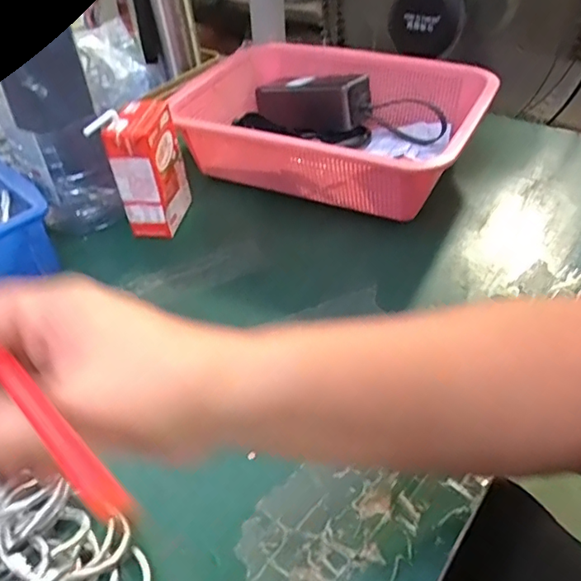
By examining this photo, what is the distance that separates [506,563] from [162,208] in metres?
0.40

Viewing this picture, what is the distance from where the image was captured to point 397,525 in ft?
1.04

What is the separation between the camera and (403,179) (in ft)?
1.55

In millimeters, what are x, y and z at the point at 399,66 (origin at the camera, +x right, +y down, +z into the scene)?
(119, -247, 615)

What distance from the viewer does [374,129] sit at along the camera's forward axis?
60.1 centimetres

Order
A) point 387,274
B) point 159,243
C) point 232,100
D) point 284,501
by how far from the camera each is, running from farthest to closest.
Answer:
1. point 232,100
2. point 159,243
3. point 387,274
4. point 284,501

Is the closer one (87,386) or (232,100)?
(87,386)

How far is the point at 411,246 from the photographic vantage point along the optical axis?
1.652ft

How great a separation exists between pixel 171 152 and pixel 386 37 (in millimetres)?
373

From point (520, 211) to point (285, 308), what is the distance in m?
0.25

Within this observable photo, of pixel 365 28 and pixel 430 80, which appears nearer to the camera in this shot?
pixel 430 80

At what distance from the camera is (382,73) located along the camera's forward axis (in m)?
0.63

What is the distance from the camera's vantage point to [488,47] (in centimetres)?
78.2

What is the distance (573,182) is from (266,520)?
45.3 cm

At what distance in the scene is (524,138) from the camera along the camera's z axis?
632 mm

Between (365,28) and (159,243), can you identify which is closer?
(159,243)

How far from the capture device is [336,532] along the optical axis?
0.32m

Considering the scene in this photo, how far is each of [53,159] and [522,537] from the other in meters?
0.50

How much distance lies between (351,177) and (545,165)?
0.742 ft

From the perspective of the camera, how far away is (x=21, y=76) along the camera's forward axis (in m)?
0.50

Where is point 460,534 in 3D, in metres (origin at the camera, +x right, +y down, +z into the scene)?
(0.096, 0.138, 0.316)

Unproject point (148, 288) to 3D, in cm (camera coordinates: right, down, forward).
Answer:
(-12.2, -0.2, 48.2)

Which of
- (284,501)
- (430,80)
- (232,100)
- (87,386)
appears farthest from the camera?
(232,100)
